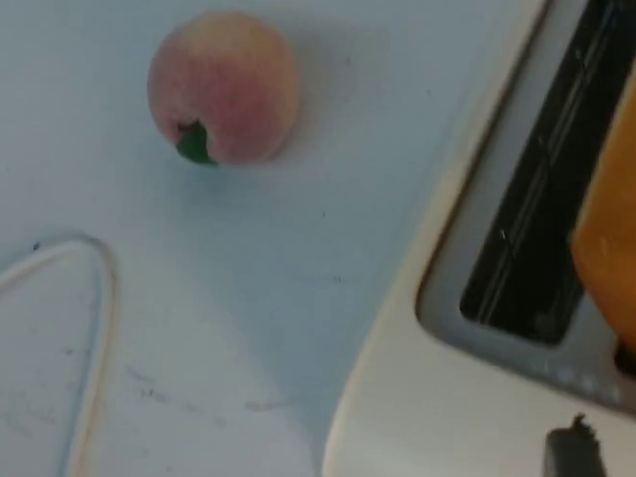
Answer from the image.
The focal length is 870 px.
Query: What's the camera's distance to point (494, 341)?
Result: About 8.7 in from the camera.
Query: What's the camera's distance to point (169, 468)?
Result: About 16.1 in from the camera.
Query: What's the camera's distance to point (83, 14)?
Result: About 23.6 in from the camera.
Query: What's the camera's distance to point (7, 116)?
Result: About 22.4 in from the camera.
Query: What's the camera's distance to point (577, 307)?
Result: About 8.8 in from the camera.
Query: What's the camera's distance to point (16, 469)?
Result: About 17.1 in from the camera.
Query: How far off is point (145, 223) from whoever took this picture?
Result: It's roughly 19.4 in from the lens.
